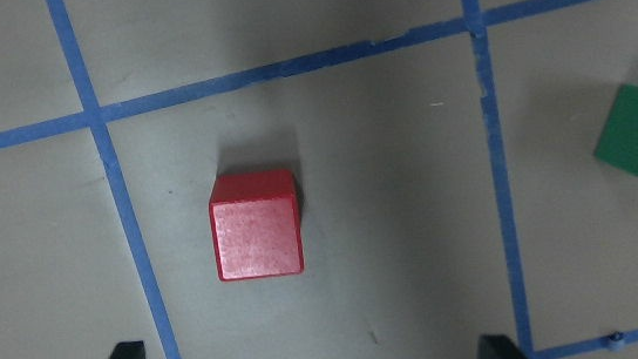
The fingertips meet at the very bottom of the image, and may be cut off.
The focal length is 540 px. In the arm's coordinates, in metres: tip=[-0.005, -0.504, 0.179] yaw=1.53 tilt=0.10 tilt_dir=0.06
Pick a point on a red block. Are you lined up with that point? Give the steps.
Red block: at (253, 208)
Where the gripper would land: (287, 206)
Error right in the image: about -0.019 m
Error up in the image: about -0.001 m
Image right, in the arm's axes = (cos(yaw), sin(yaw)) = (cos(1.53), sin(1.53)) = (0.041, 0.999)
Image up, in the arm's axes = (-sin(yaw), cos(yaw)) = (-0.999, 0.041)
Move = error right * image right + error up * image up = -0.019 * (0.041, 0.999) + (-0.001) * (-0.999, 0.041) = (0.000, -0.019) m
Target = tip + move = (-0.005, -0.504) + (0.000, -0.019) = (-0.005, -0.523) m
Distance to move = sqrt(0.000^2 + (-0.019)^2) = 0.019 m
Lined up (within 0.02 m)? 0.019 < 0.02, so yes
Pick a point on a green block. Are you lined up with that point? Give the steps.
Green block: at (618, 143)
Where the gripper would land: (287, 206)
Error right in the image: about 0.198 m
Error up in the image: about 0.023 m
Image right, in the arm's axes = (cos(yaw), sin(yaw)) = (cos(1.53), sin(1.53)) = (0.041, 0.999)
Image up, in the arm's axes = (-sin(yaw), cos(yaw)) = (-0.999, 0.041)
Move = error right * image right + error up * image up = 0.198 * (0.041, 0.999) + 0.023 * (-0.999, 0.041) = (-0.015, 0.199) m
Target = tip + move = (-0.005, -0.504) + (-0.015, 0.199) = (-0.020, -0.305) m
Distance to move = sqrt((-0.015)^2 + 0.199^2) = 0.200 m
Lined up (within 0.02 m)? 0.200 >= 0.02, so no
